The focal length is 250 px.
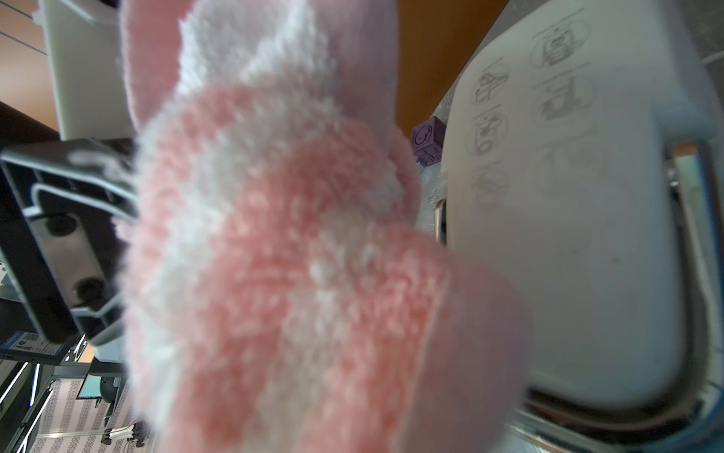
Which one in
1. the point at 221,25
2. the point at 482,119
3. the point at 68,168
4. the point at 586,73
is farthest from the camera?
the point at 482,119

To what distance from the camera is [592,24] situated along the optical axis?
0.11 meters

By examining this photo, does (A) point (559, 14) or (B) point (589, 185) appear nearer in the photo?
(B) point (589, 185)

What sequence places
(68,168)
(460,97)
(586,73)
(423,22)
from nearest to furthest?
(68,168)
(586,73)
(460,97)
(423,22)

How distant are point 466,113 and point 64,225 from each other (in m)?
0.20

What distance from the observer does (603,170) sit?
8.8 cm

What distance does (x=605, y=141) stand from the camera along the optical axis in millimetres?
89

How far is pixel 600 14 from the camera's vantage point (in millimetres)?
107

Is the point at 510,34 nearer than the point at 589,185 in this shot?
No

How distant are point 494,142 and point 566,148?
3.5 cm

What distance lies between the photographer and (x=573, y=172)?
0.09 meters

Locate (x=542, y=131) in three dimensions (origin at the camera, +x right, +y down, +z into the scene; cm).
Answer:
(8.0, -3.6, 10.8)

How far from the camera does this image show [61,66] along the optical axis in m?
0.10

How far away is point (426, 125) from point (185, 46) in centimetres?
46.2

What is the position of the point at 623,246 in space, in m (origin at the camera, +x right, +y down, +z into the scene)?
(0.085, 0.008, 0.080)

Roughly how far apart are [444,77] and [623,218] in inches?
22.59

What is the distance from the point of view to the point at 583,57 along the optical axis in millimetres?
105

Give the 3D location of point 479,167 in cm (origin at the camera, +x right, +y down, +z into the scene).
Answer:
(6.6, -2.6, 13.3)

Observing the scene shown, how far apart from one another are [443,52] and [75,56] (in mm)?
594

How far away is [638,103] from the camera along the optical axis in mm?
87

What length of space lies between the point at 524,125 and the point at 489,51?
0.206 feet

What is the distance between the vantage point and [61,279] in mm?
97

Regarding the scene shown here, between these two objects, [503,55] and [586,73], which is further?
[503,55]
